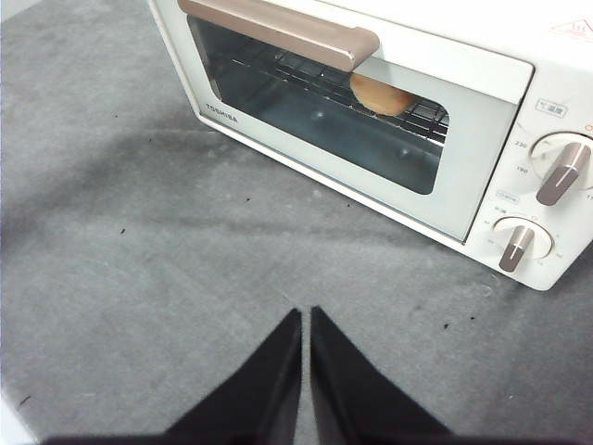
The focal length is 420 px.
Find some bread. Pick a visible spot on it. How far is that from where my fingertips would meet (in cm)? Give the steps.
Where the fingertips would meet: at (307, 321), depth ≈ 12.3 cm
Bread: at (382, 97), depth ≈ 31.1 cm
Ahead = object depth − fingertip depth = 31.1 − 12.3 = 18.8 cm
Right of the fingertips ≈ 5.7 cm
Down from the fingertips ≈ -12.2 cm
Total distance = √(ahead² + right² + down²) = √(18.8² + 5.7² + (-12.2)²) = 23.1 cm
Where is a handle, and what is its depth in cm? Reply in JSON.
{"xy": [334, 45], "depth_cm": 22.9}
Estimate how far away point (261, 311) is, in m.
0.348
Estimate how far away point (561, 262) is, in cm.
26.9
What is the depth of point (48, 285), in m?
0.383
